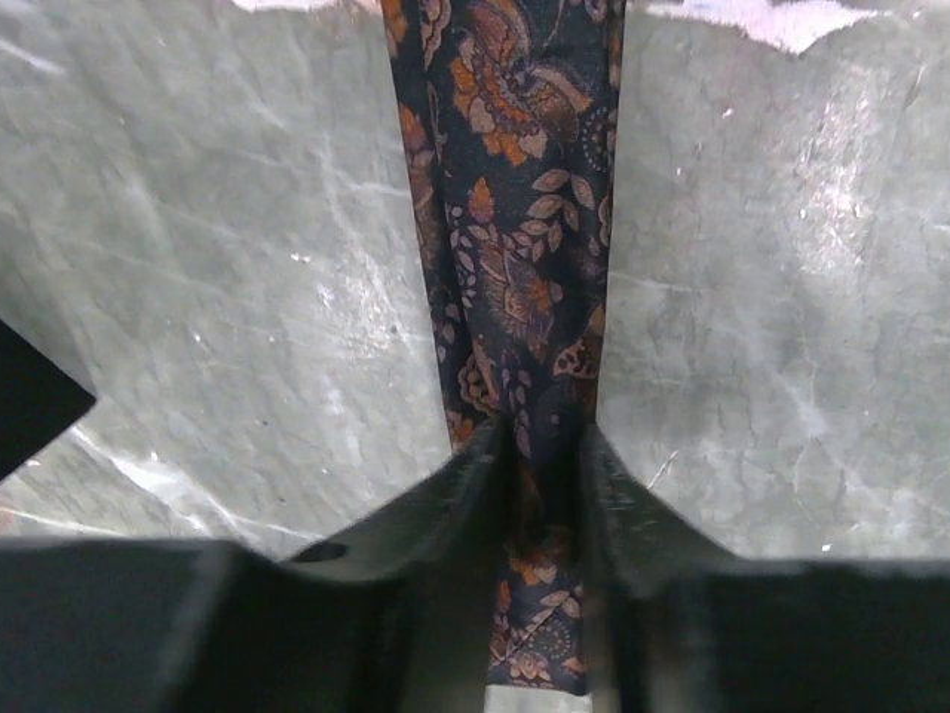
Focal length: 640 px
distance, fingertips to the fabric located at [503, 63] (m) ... 0.08
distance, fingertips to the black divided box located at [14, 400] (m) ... 0.12
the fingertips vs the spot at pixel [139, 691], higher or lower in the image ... higher
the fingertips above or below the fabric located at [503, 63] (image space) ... below
